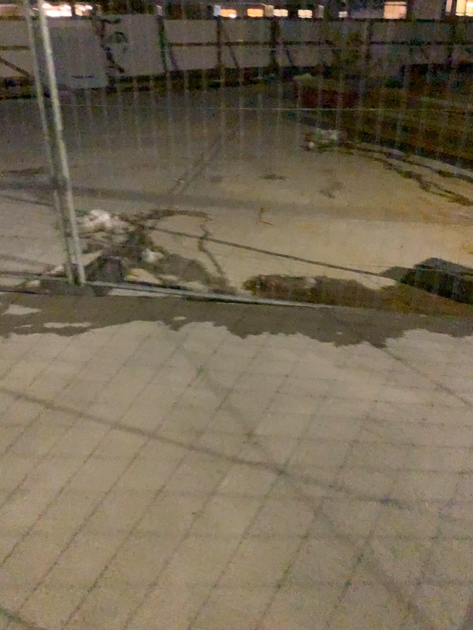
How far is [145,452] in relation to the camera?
2.12m

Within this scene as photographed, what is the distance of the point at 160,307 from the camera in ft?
11.2

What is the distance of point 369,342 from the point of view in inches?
112

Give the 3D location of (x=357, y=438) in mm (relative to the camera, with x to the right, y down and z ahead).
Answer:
(497, 531, 2137)

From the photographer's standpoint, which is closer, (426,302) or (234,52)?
(234,52)

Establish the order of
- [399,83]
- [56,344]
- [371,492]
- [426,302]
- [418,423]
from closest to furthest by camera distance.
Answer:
[371,492], [418,423], [399,83], [56,344], [426,302]

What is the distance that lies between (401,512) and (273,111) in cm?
214

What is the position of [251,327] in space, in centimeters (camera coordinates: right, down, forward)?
(9, 11, 307)

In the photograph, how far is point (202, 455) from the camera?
6.84 feet

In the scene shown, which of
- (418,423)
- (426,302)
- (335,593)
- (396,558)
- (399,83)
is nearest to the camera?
(335,593)

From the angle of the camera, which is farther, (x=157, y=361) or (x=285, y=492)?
(x=157, y=361)

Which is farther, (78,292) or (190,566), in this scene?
(78,292)

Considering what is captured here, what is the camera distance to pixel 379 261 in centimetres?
439

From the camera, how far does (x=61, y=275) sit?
13.3ft

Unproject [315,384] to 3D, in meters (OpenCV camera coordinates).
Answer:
(0.38, 0.36, 2.51)

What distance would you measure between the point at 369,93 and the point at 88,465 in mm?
2266

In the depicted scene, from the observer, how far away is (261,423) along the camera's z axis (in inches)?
88.7

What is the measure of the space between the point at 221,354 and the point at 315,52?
5.41ft

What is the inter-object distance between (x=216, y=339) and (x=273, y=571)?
4.96 feet

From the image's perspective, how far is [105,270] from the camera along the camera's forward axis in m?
4.05

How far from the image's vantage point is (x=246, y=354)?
2.78 metres

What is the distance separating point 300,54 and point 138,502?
230cm

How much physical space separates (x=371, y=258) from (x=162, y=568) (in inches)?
133
